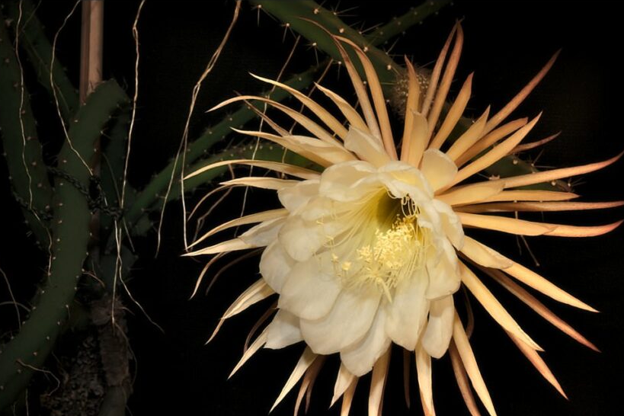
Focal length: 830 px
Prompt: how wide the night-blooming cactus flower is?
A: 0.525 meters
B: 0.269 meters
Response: B

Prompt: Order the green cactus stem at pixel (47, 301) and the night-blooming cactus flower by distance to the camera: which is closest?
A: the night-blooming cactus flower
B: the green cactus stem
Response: A

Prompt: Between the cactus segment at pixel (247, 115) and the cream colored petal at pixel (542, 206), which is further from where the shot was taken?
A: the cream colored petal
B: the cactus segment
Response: B

